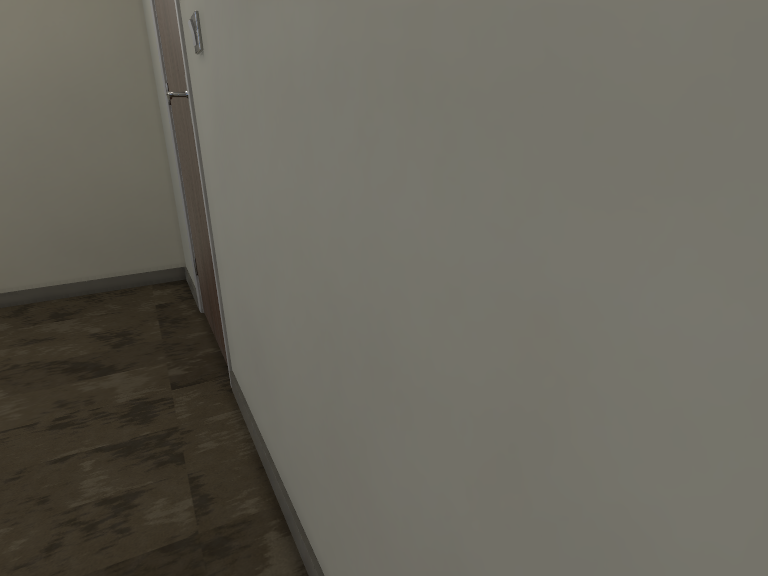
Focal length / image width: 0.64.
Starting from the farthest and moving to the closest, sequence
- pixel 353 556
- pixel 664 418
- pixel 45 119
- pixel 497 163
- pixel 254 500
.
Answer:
1. pixel 45 119
2. pixel 254 500
3. pixel 353 556
4. pixel 497 163
5. pixel 664 418

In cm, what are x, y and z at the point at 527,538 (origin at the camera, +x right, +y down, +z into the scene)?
(10.3, 17.9, 35.4)

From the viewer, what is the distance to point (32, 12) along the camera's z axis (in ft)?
7.913

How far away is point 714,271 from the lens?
0.672 feet

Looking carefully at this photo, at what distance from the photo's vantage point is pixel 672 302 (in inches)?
8.81

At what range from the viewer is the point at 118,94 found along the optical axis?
8.742 ft

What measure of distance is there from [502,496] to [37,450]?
1.658 meters

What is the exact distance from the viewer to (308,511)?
102.4cm

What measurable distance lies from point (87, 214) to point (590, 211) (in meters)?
3.081

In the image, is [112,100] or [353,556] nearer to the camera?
[353,556]

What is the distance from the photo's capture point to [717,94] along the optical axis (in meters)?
0.192

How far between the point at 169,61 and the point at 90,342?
4.178 ft

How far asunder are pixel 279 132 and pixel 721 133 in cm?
64.0

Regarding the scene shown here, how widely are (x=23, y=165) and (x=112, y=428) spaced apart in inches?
68.91

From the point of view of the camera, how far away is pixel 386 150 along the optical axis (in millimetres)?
445

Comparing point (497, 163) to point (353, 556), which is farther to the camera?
point (353, 556)

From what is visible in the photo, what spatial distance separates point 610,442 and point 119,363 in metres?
2.164

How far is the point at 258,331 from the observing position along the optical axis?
118.6 cm

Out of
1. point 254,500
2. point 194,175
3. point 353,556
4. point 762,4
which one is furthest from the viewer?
point 194,175

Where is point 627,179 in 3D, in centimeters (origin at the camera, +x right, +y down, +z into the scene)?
(11.5, -5.1, 23.4)

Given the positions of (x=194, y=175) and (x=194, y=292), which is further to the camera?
(x=194, y=292)

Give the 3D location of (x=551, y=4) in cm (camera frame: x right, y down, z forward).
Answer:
(8.6, -14.6, 25.5)

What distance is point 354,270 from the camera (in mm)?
564
